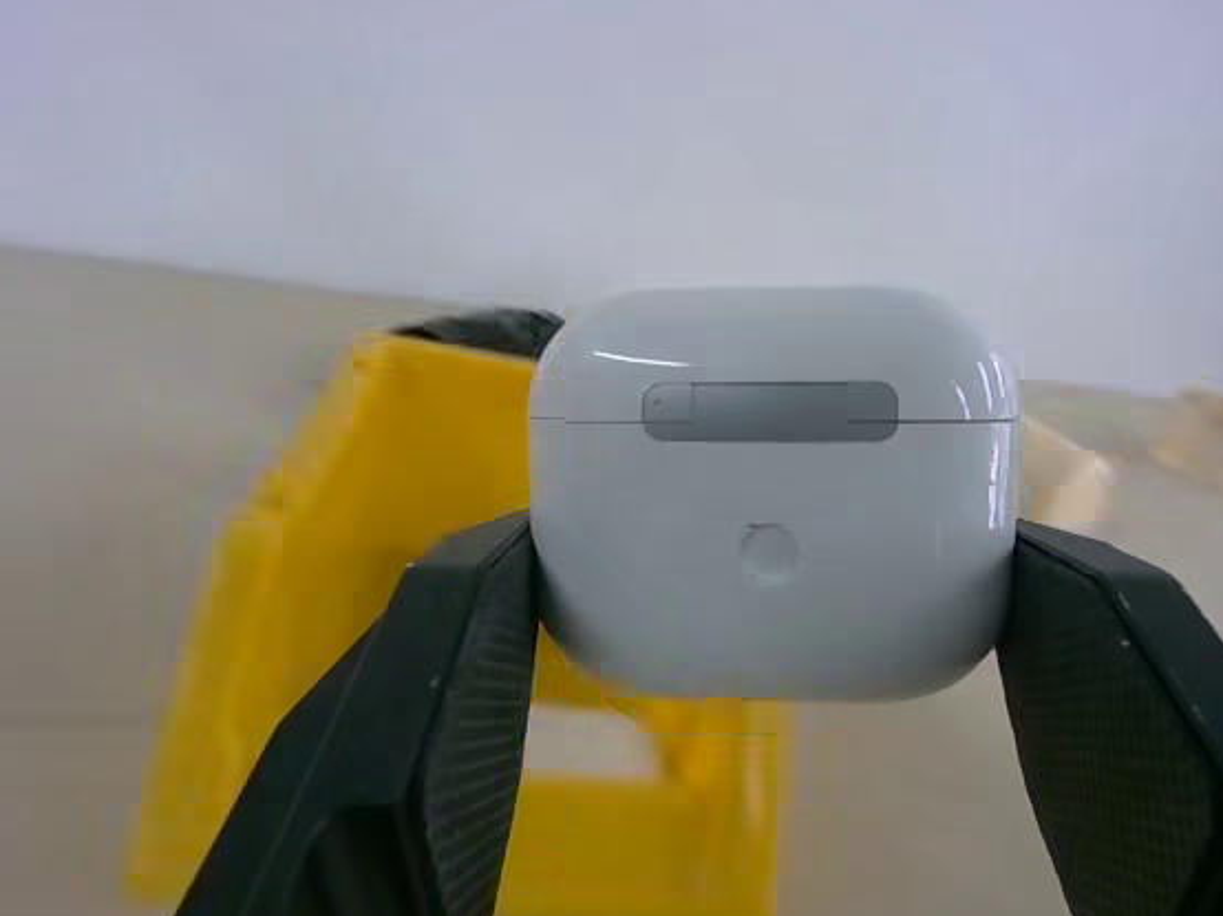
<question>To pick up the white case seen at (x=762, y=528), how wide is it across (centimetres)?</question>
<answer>I'd estimate 4.9cm.</answer>
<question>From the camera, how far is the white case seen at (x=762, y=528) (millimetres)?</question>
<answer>Somewhere near 89mm.</answer>
